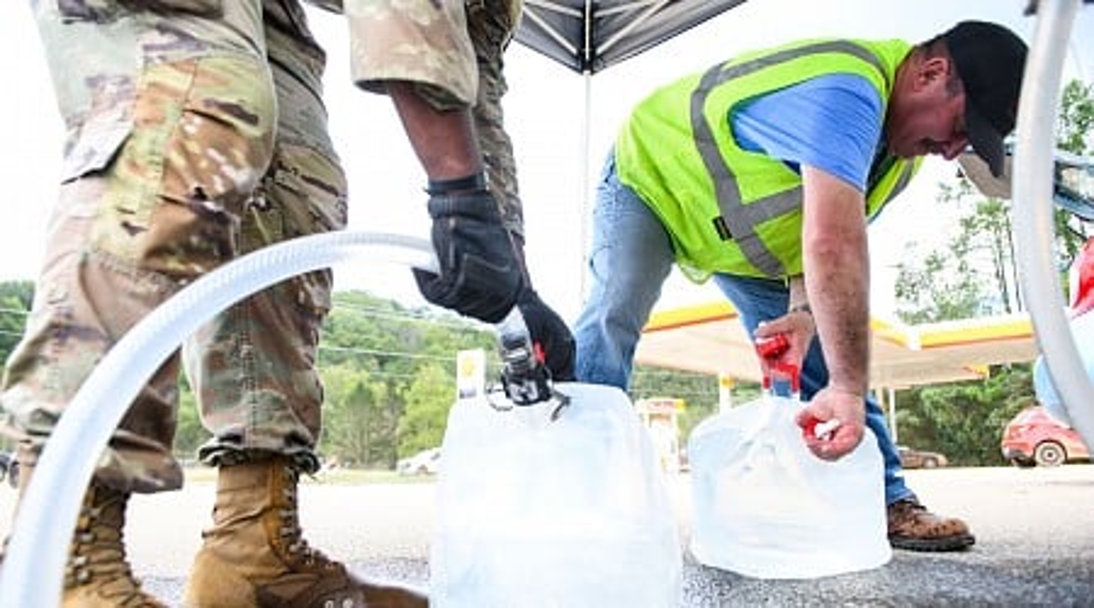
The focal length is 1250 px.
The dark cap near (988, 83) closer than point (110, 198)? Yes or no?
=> no
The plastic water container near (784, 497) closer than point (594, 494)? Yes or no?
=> no
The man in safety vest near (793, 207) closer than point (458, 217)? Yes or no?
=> no
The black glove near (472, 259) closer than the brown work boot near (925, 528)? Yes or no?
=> yes
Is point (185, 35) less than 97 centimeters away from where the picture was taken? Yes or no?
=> no
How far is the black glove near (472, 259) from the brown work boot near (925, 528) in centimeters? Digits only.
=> 126
